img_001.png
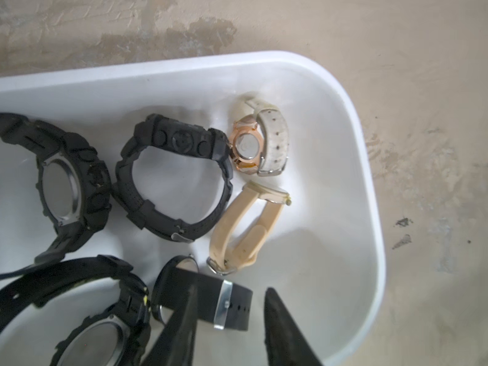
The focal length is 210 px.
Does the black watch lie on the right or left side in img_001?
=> Left
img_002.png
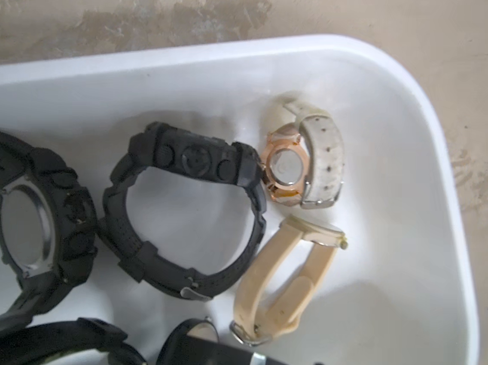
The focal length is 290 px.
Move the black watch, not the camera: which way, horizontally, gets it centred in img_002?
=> Right
